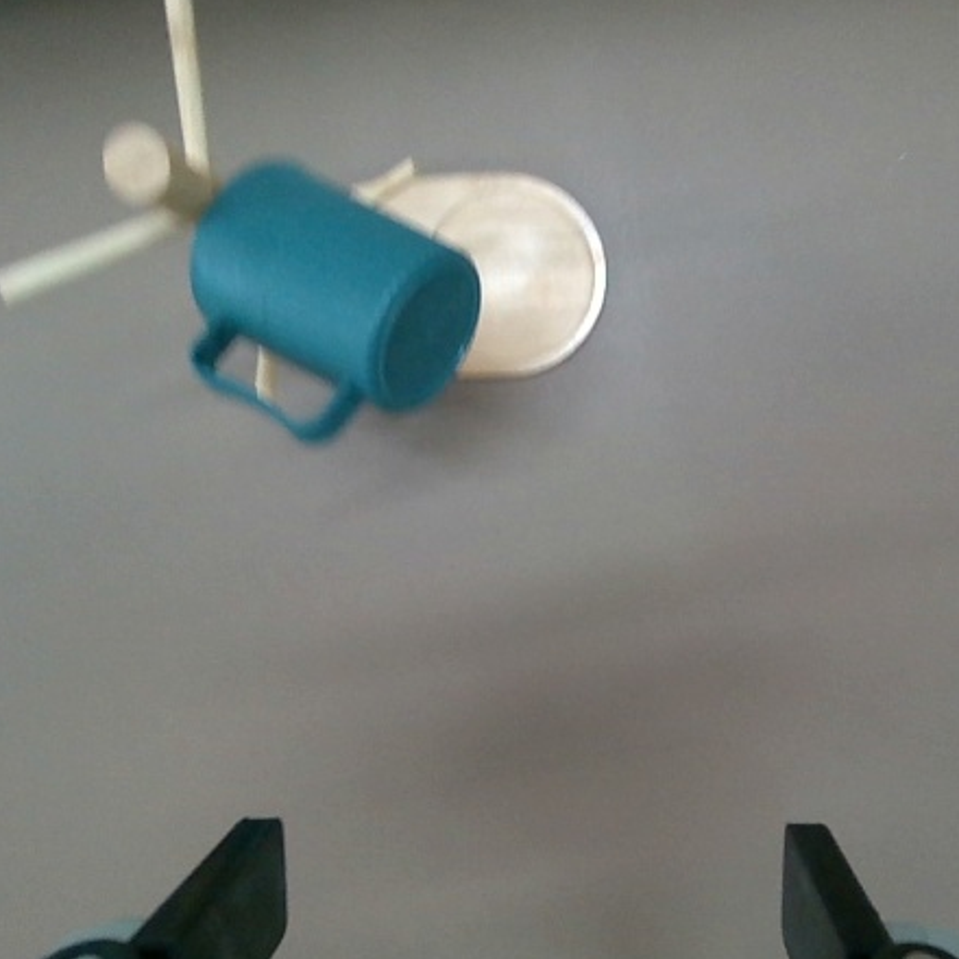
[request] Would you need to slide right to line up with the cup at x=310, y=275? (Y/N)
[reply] N
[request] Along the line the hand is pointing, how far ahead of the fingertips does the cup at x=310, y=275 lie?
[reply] The cup at x=310, y=275 is 17.5 cm ahead.
